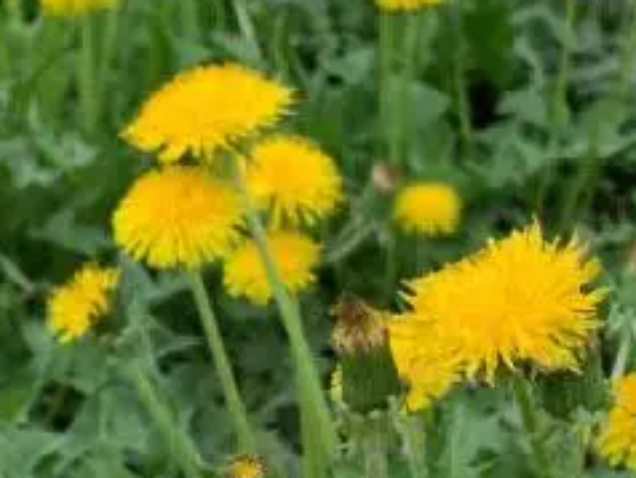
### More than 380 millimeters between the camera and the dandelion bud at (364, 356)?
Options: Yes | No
Yes

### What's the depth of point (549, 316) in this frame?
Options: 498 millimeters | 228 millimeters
498 millimeters

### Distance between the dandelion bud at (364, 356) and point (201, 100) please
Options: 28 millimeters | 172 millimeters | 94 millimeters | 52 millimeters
94 millimeters

